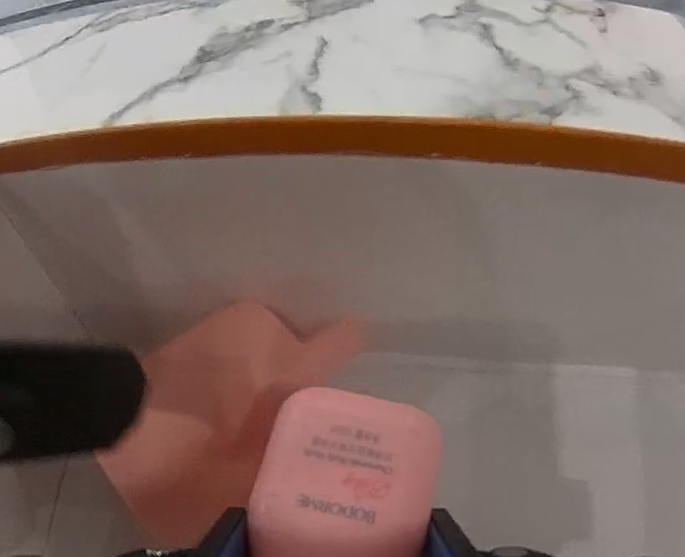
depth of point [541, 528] about 7.5 in
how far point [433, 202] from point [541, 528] about 4.5 in
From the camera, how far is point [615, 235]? about 6.5 in
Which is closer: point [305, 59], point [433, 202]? point [433, 202]
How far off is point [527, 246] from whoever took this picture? about 6.8 in
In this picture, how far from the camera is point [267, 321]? about 7.6 in
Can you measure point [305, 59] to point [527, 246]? about 9.7 in
